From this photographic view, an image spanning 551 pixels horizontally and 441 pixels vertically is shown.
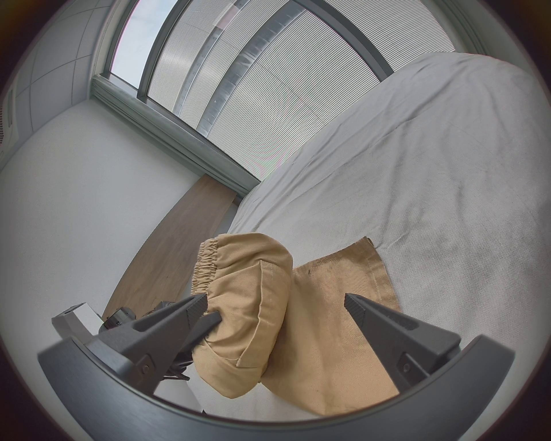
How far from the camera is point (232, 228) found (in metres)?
1.103

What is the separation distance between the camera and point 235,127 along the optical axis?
1134mm

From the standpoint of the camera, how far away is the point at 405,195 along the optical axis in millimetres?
211

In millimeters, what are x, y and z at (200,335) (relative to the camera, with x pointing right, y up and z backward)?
(-77, -118, -120)

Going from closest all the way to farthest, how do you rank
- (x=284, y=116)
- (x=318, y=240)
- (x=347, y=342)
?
1. (x=347, y=342)
2. (x=318, y=240)
3. (x=284, y=116)

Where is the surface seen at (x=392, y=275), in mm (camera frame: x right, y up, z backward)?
(165, -77, -169)

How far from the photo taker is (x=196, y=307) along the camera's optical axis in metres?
0.075

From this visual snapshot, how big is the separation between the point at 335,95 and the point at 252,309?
1.292 metres

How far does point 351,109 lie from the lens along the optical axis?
690mm

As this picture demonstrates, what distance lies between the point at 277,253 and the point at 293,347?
0.574ft

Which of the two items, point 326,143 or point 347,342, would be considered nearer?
point 347,342

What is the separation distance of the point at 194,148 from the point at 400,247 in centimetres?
149.8

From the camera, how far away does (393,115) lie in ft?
1.116

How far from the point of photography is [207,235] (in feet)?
3.633

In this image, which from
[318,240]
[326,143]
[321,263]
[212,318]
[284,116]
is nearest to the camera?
[212,318]

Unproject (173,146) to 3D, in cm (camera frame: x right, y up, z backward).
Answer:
(-95.5, 70.2, -114.6)

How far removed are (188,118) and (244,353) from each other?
1.705 m

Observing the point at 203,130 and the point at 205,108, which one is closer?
the point at 205,108

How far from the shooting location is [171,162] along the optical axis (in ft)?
4.066

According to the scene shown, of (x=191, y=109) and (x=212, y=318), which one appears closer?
(x=212, y=318)

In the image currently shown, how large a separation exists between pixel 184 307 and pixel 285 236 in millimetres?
403

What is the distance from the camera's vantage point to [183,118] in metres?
1.132

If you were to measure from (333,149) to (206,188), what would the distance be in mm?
1161
